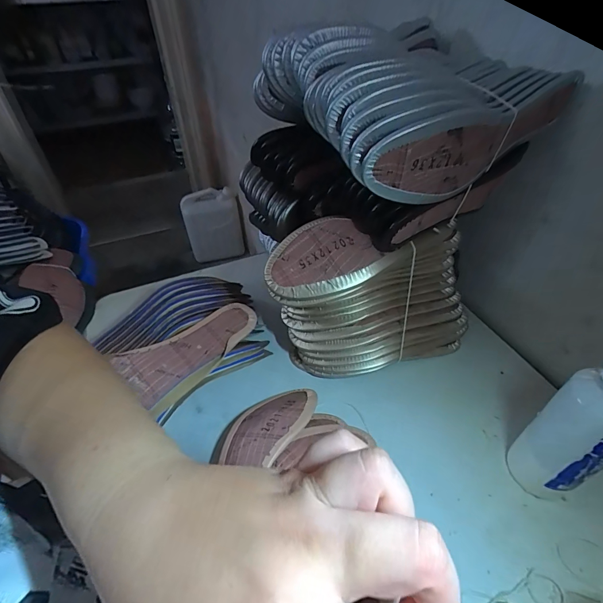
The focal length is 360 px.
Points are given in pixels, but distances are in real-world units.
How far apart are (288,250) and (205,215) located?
1516 mm

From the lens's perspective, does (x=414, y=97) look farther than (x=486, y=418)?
No

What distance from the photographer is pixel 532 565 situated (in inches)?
12.01

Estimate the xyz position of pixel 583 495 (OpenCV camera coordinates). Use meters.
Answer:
(0.267, 0.184, 0.338)

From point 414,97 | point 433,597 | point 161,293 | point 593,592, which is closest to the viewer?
point 433,597

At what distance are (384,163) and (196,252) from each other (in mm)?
1695

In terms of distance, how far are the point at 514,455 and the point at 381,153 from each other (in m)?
0.323

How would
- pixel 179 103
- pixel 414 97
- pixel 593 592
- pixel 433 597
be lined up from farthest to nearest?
pixel 179 103
pixel 593 592
pixel 414 97
pixel 433 597

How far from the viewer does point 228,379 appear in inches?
18.30

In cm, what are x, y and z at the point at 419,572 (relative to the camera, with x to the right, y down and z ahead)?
(3.7, 8.5, 11.2)

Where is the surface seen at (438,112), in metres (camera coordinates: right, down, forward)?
(0.088, -0.122, 0.230)

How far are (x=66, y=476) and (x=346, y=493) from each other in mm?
132

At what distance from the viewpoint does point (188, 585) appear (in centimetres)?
12.0

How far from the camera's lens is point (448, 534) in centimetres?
32.6

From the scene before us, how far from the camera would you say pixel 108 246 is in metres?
1.830

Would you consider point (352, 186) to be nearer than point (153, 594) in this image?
No

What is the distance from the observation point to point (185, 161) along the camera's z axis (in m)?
1.912

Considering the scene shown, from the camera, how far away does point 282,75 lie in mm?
319

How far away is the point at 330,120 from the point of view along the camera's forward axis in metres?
0.253

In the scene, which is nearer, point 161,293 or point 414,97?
point 414,97

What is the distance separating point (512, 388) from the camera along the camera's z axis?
0.423m

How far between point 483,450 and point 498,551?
0.090 meters

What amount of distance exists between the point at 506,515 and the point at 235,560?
0.324m
